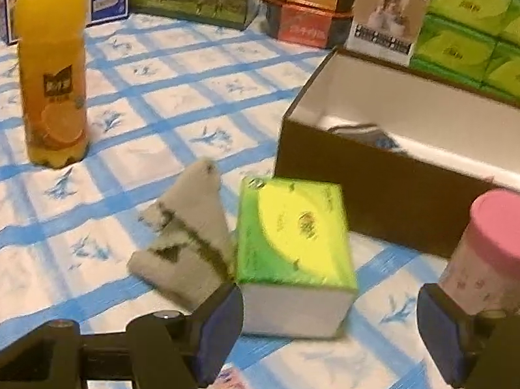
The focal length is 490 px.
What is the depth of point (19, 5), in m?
0.424
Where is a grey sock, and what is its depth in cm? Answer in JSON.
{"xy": [185, 234], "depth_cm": 41.2}
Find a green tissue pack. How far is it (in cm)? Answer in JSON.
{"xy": [296, 241], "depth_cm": 40.7}
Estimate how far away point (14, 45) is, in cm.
75.0
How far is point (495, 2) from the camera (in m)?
0.735
